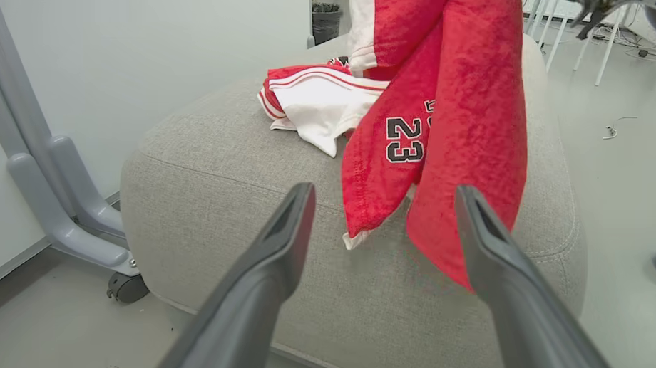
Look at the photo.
Of the two, the grey wheeled stand at (60,215) and the jersey at (466,73), the one nearest the camera is the jersey.
Of the two, the spot at pixel (412,250) and the spot at pixel (641,169), the one nearest the camera is the spot at pixel (412,250).
Of the two, the spot at pixel (565,276) and the spot at pixel (30,275), the one nearest the camera is the spot at pixel (565,276).
Of the two, the spot at pixel (612,253) and the spot at pixel (427,173), the one nearest the camera is the spot at pixel (427,173).
The spot at pixel (129,23) appears at a camera distance of 713 mm.
distance from the jersey at (466,73) to the grey wheeled stand at (60,215) is roughly 724 mm
Between the spot at pixel (427,173) and the spot at pixel (565,276), the distance is 170 mm.
